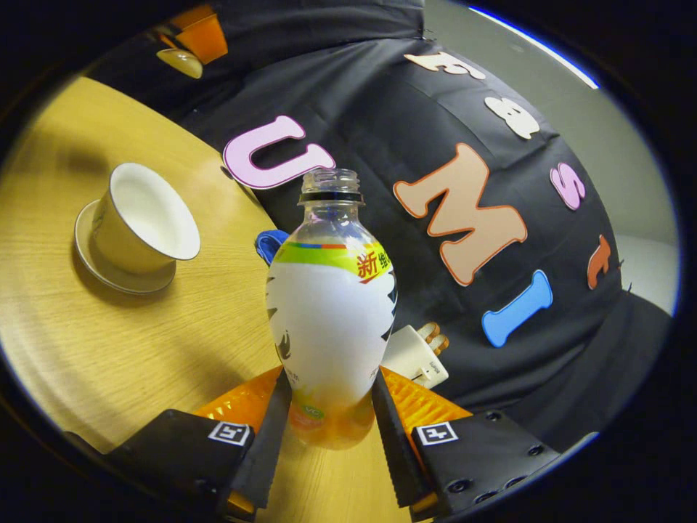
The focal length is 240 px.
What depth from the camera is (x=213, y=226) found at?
1.080 ft

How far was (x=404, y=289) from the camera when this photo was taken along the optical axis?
2.005 feet

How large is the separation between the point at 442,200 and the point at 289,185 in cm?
44.0

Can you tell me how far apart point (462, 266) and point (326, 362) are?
591 millimetres

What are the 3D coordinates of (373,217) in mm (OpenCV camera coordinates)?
(69, -135, 622)

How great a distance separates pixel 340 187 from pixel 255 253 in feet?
1.15

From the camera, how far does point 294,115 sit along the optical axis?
0.57 m

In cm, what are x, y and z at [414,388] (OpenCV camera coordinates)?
(3.6, 7.5, 10.2)

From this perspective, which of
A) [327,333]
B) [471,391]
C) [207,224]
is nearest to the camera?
[327,333]

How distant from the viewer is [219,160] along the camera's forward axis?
60.5 centimetres

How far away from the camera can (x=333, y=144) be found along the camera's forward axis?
604 millimetres

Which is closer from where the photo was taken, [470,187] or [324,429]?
[324,429]

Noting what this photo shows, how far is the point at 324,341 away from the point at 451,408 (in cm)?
7.1

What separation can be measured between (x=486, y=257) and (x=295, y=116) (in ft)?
2.40

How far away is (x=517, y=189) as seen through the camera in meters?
0.56

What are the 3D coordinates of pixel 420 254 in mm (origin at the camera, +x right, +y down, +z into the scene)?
(193, -21, 602)

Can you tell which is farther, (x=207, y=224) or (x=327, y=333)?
(x=207, y=224)

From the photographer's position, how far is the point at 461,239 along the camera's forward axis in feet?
1.91

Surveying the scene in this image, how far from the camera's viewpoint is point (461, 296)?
588mm

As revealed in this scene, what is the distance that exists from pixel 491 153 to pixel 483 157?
45 mm

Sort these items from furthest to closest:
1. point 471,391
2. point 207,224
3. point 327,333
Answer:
point 471,391 → point 207,224 → point 327,333

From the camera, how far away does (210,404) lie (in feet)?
0.24
